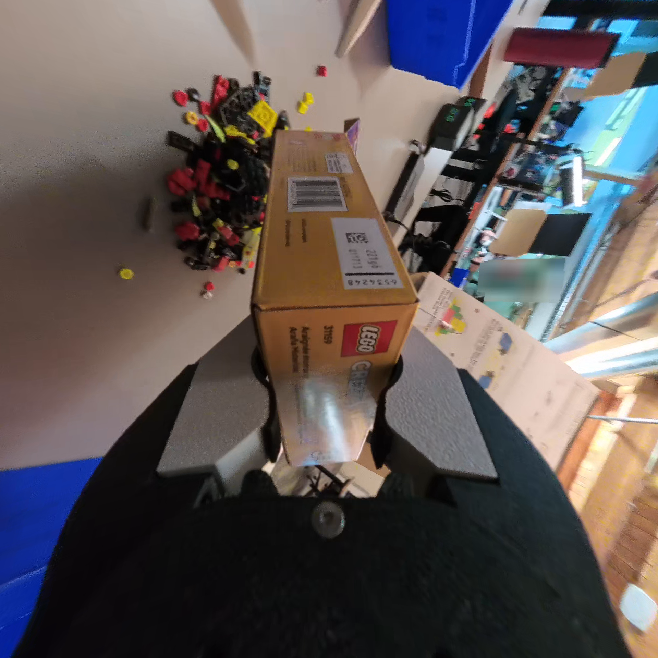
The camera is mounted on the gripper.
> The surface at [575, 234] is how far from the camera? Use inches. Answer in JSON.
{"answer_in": 64.6}
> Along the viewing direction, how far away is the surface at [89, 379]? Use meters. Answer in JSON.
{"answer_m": 0.231}
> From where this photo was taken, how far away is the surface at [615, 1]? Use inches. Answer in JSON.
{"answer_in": 38.0}
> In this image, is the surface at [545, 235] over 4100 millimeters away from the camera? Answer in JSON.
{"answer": false}
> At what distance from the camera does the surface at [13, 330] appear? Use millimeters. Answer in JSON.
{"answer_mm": 177}
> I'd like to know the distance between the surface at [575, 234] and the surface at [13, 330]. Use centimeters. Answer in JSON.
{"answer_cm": 228.7}
